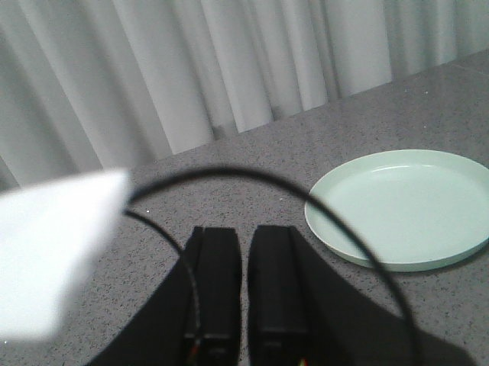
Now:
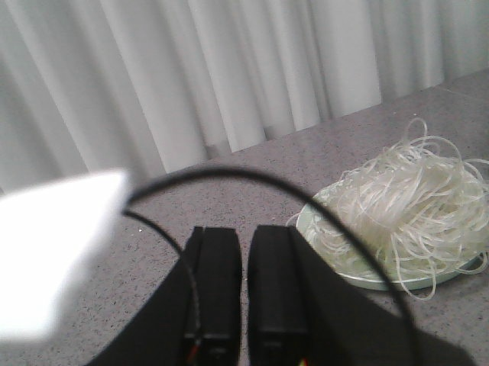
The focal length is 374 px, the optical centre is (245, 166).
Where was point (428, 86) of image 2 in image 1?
[440, 63]
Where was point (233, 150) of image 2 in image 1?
[239, 131]
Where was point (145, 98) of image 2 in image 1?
[150, 79]
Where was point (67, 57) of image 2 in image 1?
[71, 37]
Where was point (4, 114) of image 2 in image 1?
[10, 97]
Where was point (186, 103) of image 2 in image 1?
[191, 83]
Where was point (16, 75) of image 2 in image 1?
[20, 57]
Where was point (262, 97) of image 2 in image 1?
[269, 76]
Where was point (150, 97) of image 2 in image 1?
[156, 78]
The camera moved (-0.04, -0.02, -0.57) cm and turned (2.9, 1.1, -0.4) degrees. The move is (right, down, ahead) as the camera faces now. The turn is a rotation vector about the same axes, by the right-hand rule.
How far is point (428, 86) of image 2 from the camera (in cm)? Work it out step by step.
Same point in image 1: (440, 63)
Lens distortion: small
Without the rotation = (440, 63) rotated by (-2.9, -1.1, 0.4) degrees = (429, 85)
Parallax in x = 429 − 428 = 1 px, too small to triangulate
Depth by eye ≈ 72.5 cm
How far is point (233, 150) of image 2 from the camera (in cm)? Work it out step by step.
Same point in image 1: (239, 131)
Lens distortion: small
Without the rotation = (239, 131) rotated by (-2.9, -1.1, 0.4) degrees = (232, 150)
Parallax in x = 232 − 233 = -1 px, too small to triangulate
Depth by eye ≈ 71.5 cm
